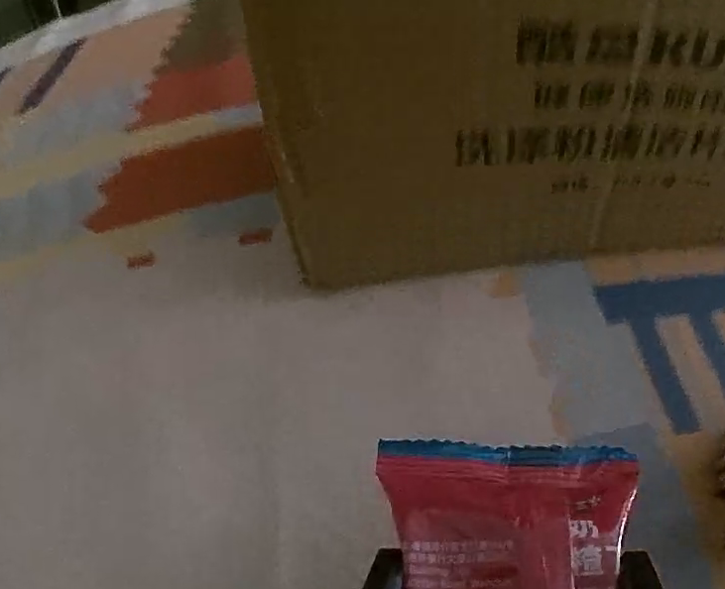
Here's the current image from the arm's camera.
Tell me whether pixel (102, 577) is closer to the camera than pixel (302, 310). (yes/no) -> Yes
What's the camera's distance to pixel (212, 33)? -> I'd say 420 millimeters.
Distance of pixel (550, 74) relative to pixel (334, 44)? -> I'd say 58 millimeters.
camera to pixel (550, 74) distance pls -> Somewhere near 155 millimeters.
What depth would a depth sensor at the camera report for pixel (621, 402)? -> Somewhere near 173 millimeters.
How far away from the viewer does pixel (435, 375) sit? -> The depth is 189 millimeters.
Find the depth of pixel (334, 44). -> 146 millimeters or so.
